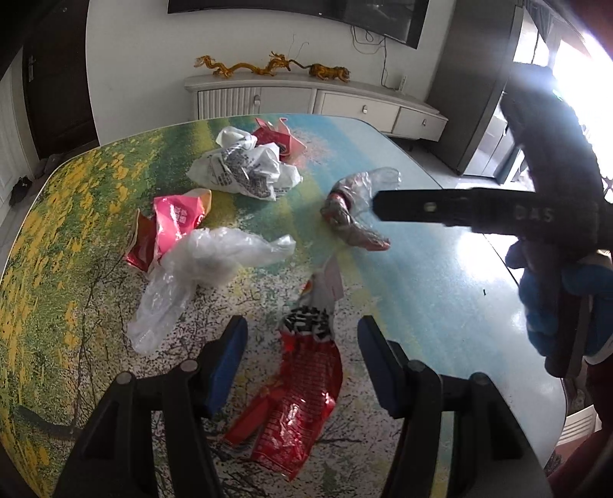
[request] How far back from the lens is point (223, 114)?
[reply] 89.6 centimetres.
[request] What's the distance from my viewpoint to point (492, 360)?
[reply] 12.9 centimetres.
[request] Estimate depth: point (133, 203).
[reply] 17.5 centimetres.
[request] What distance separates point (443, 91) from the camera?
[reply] 131.6 centimetres.
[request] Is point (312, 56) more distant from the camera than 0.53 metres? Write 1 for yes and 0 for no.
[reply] 1
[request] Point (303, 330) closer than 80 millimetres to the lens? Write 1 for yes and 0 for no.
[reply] 0
